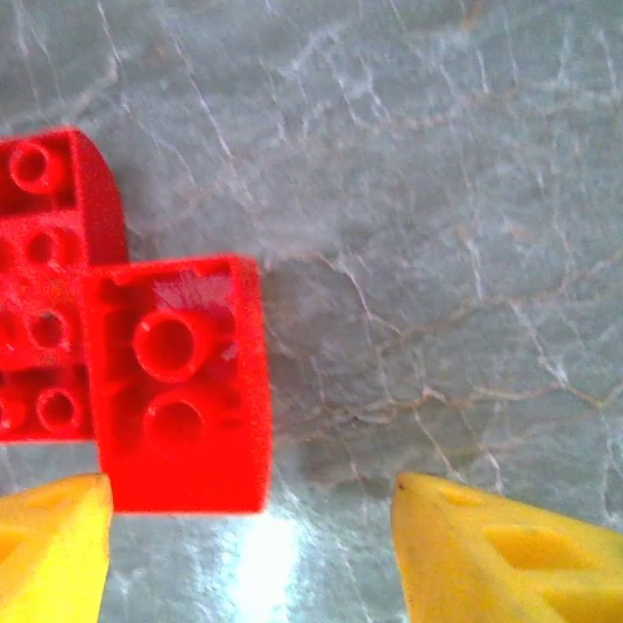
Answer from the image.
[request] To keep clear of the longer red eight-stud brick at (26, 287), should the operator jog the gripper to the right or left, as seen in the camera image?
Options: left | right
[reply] right
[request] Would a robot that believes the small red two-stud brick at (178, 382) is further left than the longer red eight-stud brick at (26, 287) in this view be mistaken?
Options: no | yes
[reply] yes
